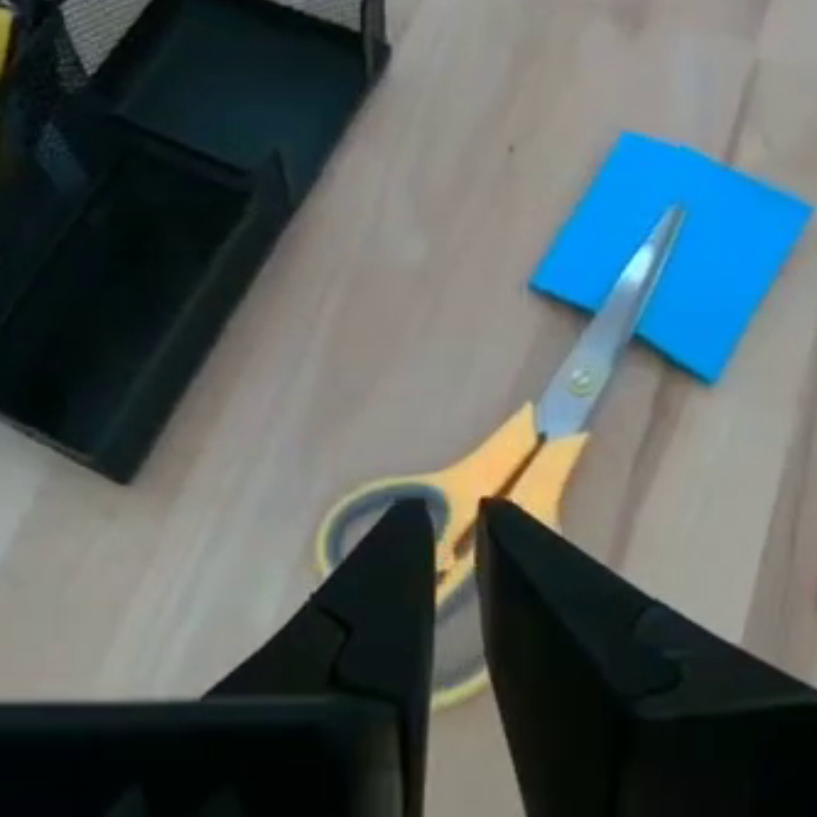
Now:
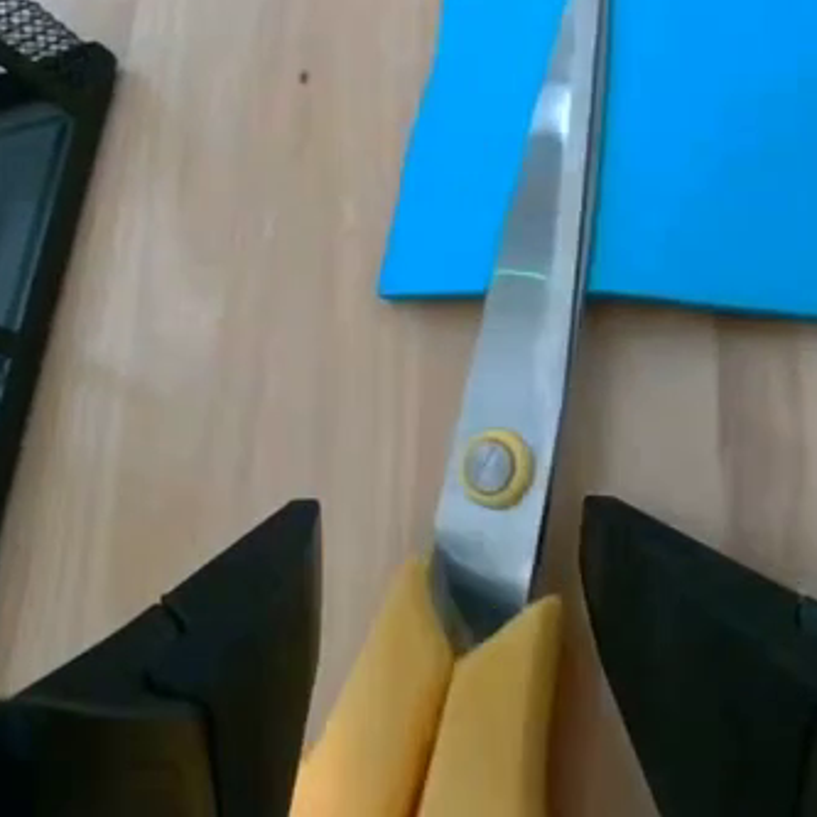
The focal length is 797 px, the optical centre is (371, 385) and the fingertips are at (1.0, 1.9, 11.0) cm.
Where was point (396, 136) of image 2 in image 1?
[558, 207]
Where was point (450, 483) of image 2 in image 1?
[557, 379]
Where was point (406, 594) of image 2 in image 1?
[528, 414]
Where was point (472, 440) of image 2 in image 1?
[572, 367]
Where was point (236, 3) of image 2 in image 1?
[479, 79]
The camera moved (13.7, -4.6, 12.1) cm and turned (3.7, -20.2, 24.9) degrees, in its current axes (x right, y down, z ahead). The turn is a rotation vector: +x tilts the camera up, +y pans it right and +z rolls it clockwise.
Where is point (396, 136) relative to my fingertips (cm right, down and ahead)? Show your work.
Same point in image 1: (558, 207)
Lens distortion: small
Corrected for the turn = (558, 207) rotated by (-3.7, 20.2, -24.9) degrees = (779, 104)
Shift in x = 779 - 396 = 383 px
Pixels from centre = 779 - 371 = 408 px
Depth = (focal length · move right - pixels from centre · move ahead) / shift = (797 · 13.7 - 408 · 12.1) / 383 = (10918.9 - 4936.8) / 383 = 5982.1 / 383 = 15.6 cm
Right of the camera = (x - centre x) · depth / focal length = (396 - 371) · 15.6 / 797 = 0.5 cm
Down from the camera = (y - centre y) · depth / focal length = (136 - 385) · 15.6 / 797 = -4.9 cm
Offset = (right, down, depth) - fingertips = (0.5, -4.9, 15.6) - (1.0, 1.9, 11.0) = (-0.5, -6.8, 4.6) cm
Between the fingers? no
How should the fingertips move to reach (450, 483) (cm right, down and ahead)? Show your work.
Same point in image 1: (557, 379)
Lens distortion: small
Corrected for the turn = (557, 379) rotated by (-3.7, 20.2, -24.9) degrees = (872, 275)
Shift in x = 872 - 450 = 422 px
Pixels from centre = 872 - 371 = 501 px
Depth = (focal length · move right - pixels from centre · move ahead) / shift = (797 · 13.7 - 501 · 12.1) / 422 = (10918.9 - 6062.1) / 422 = 4856.8 / 422 = 11.5 cm
Right of the camera = (x - centre x) · depth / focal length = (450 - 371) · 11.5 / 797 = 1.1 cm
Down from the camera = (y - centre y) · depth / focal length = (483 - 385) · 11.5 / 797 = 1.4 cm
Offset = (right, down, depth) - fingertips = (1.1, 1.4, 11.5) - (1.0, 1.9, 11.0) = (0.1, -0.5, 0.5) cm
Between the fingers? maybe
